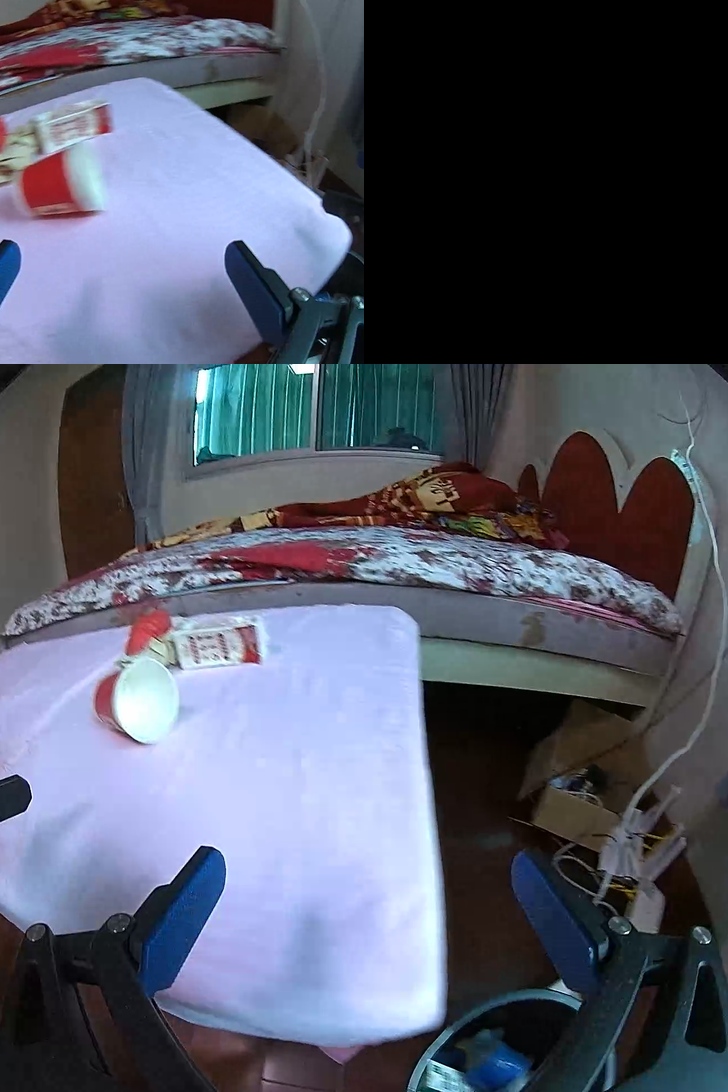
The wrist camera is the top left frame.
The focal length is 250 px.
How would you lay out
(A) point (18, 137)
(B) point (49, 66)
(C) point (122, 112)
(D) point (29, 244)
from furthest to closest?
(B) point (49, 66) → (C) point (122, 112) → (A) point (18, 137) → (D) point (29, 244)

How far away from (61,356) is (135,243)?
4.86 inches

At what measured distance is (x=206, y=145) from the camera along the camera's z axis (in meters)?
0.35

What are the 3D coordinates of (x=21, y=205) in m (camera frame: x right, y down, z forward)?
(-0.159, 0.025, 0.207)

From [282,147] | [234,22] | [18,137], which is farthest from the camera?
[282,147]

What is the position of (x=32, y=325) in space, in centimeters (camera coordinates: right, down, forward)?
(-11.2, 12.1, 14.6)

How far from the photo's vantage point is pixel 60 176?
20.2cm

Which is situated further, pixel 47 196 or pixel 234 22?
pixel 234 22

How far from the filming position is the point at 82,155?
0.21m

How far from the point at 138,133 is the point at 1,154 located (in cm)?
20.3

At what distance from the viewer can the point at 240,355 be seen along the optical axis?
0.500ft

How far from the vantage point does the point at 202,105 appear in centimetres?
83.2

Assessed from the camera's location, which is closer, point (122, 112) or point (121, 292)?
point (121, 292)

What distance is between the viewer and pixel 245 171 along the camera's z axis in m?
0.31

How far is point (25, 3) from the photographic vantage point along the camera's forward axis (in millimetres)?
1192

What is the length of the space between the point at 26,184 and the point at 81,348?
16.1 cm

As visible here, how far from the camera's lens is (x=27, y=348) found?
131 mm

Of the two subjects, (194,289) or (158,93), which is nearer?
(194,289)

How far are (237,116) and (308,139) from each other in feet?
1.14

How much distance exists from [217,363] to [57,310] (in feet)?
0.44

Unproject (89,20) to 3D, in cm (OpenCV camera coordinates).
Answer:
(-46.9, -92.3, 109.9)

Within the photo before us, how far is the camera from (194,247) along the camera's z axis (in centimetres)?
22.5

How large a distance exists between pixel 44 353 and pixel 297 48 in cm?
120.5
